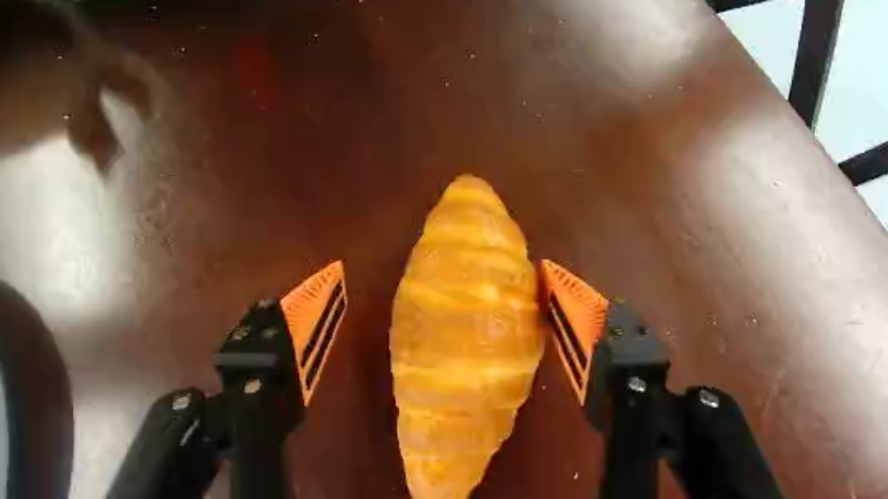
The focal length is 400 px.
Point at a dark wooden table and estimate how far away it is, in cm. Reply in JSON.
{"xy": [675, 212], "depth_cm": 20.2}
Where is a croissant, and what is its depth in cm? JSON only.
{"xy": [466, 341], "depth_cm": 15.6}
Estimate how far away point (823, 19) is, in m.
0.360
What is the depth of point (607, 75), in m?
0.228
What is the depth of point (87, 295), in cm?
22.6
